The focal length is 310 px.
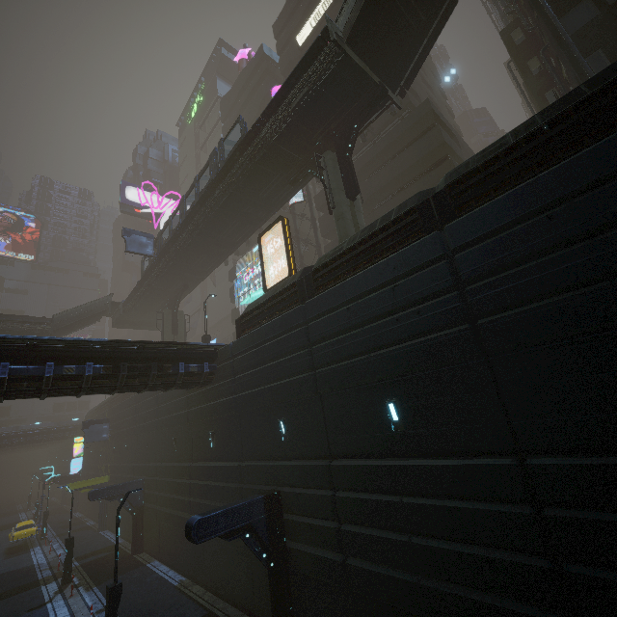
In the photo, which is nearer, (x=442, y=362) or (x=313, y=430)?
(x=442, y=362)

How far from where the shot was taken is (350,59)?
567 inches

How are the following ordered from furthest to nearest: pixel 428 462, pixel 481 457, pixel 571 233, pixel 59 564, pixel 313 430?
pixel 59 564
pixel 313 430
pixel 428 462
pixel 481 457
pixel 571 233

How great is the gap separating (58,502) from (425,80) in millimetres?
84319

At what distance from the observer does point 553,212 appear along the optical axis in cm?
680

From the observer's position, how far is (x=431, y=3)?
15047 millimetres

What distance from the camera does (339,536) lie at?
10141mm

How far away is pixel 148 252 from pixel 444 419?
99.7 ft

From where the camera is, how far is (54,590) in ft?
61.6

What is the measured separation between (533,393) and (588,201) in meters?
4.21

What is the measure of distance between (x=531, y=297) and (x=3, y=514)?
8004cm

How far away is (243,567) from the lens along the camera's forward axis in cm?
1400

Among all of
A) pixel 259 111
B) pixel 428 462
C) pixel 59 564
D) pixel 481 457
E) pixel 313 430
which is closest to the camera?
pixel 481 457

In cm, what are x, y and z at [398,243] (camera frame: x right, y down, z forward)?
(301, -218, 1031)

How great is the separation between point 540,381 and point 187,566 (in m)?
21.2

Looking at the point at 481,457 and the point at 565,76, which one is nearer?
the point at 481,457

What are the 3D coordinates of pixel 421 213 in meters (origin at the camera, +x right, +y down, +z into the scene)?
(3.54, -2.97, 9.65)

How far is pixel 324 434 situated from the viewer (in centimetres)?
1130

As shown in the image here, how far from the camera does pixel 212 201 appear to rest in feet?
75.1

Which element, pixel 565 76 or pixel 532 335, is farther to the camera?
pixel 565 76

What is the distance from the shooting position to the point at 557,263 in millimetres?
6652

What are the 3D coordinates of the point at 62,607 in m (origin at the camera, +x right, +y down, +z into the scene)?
(-13.16, 15.99, 16.48)

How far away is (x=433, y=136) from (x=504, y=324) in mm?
18783
